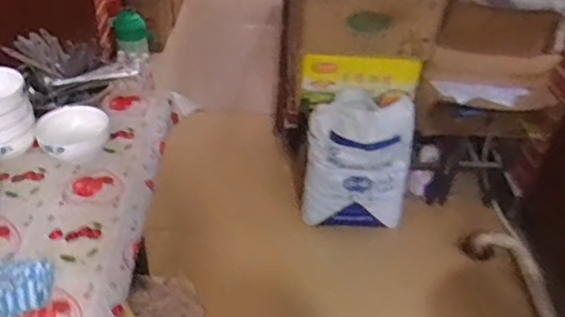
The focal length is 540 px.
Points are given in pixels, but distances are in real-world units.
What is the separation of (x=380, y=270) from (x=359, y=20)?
0.901m

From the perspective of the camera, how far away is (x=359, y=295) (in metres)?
1.931

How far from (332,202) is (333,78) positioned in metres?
0.474

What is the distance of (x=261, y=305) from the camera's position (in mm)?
1798

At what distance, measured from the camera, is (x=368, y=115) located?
6.235 ft

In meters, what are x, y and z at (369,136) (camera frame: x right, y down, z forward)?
(0.293, -0.076, 1.816)

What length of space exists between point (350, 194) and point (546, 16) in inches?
33.52

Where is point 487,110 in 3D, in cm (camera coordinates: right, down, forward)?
(71.4, -16.7, 187.8)

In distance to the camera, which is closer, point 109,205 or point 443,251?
point 109,205

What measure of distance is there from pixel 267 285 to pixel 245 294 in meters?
0.094

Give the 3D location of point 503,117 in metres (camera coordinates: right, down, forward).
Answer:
(0.770, -0.144, 1.884)

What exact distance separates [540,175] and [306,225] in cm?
87.2

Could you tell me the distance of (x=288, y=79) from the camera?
2.242m

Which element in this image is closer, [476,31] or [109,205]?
[109,205]

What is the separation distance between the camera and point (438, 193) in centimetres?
220.4

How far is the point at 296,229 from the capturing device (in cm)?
208.5

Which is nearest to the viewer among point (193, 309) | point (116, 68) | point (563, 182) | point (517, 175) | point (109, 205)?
point (109, 205)

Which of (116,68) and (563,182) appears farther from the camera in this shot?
(563,182)

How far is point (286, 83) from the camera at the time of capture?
2.269m

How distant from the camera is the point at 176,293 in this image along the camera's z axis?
163.9cm

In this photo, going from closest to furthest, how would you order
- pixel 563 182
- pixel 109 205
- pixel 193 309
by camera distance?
pixel 109 205 → pixel 193 309 → pixel 563 182

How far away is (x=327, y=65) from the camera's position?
1.798m

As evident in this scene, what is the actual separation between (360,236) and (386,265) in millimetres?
146
